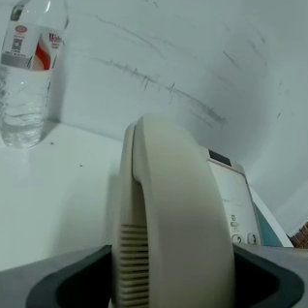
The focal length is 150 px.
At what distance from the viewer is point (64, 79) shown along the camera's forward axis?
23.0cm

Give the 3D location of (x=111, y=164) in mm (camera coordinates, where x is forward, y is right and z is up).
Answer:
(242, -71, -16)

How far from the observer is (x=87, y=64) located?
22.5cm

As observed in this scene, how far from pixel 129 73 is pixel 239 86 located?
23.5 centimetres

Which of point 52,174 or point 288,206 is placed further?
point 288,206

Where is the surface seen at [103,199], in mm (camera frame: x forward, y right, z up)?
(179, -65, -57)

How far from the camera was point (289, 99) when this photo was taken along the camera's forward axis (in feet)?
1.041

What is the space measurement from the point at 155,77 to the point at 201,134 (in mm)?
166

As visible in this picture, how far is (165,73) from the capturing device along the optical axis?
25.6 centimetres

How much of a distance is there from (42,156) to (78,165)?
0.055 metres

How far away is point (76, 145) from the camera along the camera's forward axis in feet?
0.776

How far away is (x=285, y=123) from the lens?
36.3 cm

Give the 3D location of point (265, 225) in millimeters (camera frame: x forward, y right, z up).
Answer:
(277, 280, -173)

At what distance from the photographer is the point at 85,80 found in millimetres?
239

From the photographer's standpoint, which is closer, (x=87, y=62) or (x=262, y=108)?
(x=87, y=62)

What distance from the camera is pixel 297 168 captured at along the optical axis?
533 millimetres

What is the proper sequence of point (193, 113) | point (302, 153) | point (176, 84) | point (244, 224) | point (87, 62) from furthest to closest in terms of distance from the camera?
point (302, 153)
point (193, 113)
point (176, 84)
point (87, 62)
point (244, 224)

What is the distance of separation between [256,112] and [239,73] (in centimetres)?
12.2

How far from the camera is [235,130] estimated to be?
13.80 inches

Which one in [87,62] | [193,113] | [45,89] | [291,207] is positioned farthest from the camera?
[291,207]

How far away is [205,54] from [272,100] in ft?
0.757

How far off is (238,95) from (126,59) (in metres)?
0.247

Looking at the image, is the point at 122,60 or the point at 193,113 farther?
the point at 193,113
